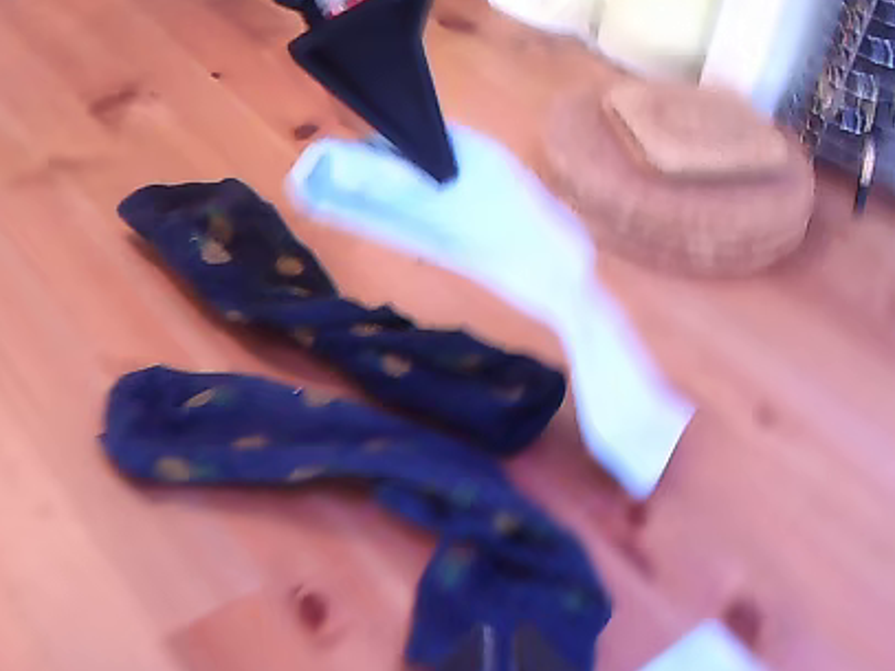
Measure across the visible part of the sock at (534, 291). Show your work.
Real size: about 19.0 cm
Endpoints: (364, 143), (684, 423)
Apparent size = sqrt((684 - 364)^2 + (423 - 143)^2) = 425 px
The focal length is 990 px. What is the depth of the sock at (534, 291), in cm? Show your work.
Distance from the camera = focal length * real size / apparent size = 990 * 19.0 / 425 = 44.3 cm
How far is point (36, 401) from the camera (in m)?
0.455
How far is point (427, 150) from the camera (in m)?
0.403
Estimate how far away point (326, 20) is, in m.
0.363
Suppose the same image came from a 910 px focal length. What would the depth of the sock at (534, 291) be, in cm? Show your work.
Distance from the camera = focal length * real size / apparent size = 910 * 19.0 / 425 = 40.7 cm
